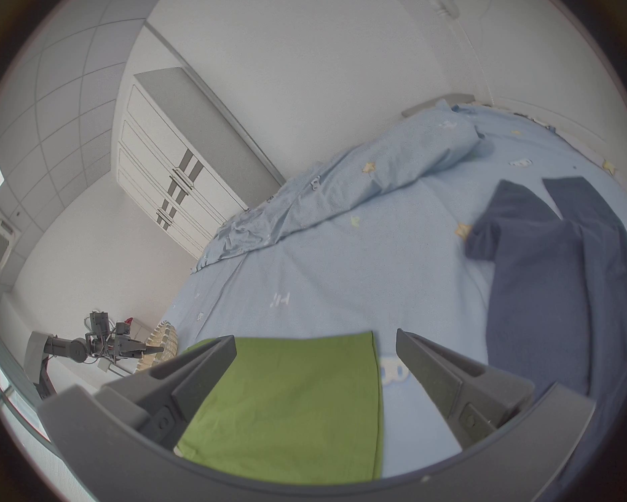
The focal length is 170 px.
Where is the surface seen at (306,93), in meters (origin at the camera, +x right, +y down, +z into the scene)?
(-0.049, -1.125, 0.981)

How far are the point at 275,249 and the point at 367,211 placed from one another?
28.2cm

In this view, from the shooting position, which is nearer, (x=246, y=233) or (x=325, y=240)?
(x=325, y=240)

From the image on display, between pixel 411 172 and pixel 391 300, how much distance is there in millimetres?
282

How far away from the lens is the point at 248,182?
129.4 centimetres

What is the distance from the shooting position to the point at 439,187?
0.275 meters

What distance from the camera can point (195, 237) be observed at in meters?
1.752

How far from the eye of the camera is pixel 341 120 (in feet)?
3.508

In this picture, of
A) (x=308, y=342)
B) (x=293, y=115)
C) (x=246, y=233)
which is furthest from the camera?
(x=293, y=115)

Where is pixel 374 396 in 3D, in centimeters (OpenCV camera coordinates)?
(6.0, 14.3, 13.5)

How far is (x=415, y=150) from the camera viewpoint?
1.034 ft

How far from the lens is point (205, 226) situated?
154.7 centimetres

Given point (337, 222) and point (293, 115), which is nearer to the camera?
point (337, 222)

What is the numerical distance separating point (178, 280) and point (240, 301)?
8.155 feet

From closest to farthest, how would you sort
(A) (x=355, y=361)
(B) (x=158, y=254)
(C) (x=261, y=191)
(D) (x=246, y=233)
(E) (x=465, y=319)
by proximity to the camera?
(E) (x=465, y=319) → (A) (x=355, y=361) → (D) (x=246, y=233) → (C) (x=261, y=191) → (B) (x=158, y=254)

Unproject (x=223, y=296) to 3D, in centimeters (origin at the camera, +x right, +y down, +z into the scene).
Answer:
(-28.4, 14.4, 50.1)

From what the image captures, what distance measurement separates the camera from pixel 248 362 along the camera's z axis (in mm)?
244

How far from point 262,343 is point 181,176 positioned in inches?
60.29

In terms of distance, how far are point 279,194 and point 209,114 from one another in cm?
118.6

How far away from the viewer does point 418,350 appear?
6.6 centimetres

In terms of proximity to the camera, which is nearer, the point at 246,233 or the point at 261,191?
the point at 246,233

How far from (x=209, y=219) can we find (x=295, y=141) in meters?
1.032

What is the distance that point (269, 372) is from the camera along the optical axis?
214 millimetres
